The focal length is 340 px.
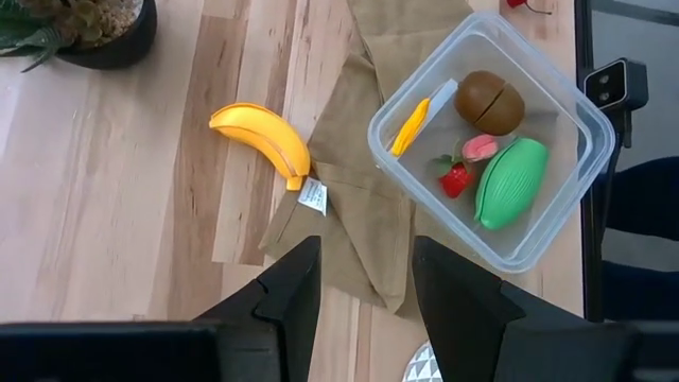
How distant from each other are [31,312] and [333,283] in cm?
24.1

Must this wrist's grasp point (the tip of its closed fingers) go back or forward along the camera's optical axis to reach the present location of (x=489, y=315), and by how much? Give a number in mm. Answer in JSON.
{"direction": "back", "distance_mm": 47}

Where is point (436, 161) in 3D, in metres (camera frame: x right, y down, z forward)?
(0.091, -0.031, 0.329)

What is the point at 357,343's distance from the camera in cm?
30.3

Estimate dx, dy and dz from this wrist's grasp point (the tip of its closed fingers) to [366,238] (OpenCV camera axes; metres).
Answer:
(0.012, 0.020, 0.194)

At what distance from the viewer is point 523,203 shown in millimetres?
305

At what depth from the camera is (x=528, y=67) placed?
306mm

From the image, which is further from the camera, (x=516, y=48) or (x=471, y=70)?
(x=471, y=70)

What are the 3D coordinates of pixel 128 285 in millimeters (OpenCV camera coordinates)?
(-176, 76, 282)

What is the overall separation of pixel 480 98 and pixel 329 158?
148 mm

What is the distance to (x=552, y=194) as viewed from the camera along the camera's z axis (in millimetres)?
321

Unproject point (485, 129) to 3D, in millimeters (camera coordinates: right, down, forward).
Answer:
(136, -60, 323)

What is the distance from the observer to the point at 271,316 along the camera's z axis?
5.9cm

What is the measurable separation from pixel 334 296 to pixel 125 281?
0.575 feet

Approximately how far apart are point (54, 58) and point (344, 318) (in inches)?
13.59

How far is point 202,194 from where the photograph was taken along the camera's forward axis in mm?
303

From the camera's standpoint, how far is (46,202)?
282 mm

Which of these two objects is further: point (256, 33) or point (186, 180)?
point (256, 33)

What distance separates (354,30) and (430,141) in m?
0.139

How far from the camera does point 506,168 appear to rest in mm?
308

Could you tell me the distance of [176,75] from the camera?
0.316m

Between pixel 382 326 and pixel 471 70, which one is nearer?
pixel 382 326

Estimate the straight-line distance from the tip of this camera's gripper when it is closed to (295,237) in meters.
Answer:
0.207

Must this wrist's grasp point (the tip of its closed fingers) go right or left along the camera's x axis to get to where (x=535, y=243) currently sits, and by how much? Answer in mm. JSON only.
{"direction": "right", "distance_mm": 146}

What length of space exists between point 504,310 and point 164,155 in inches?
12.19
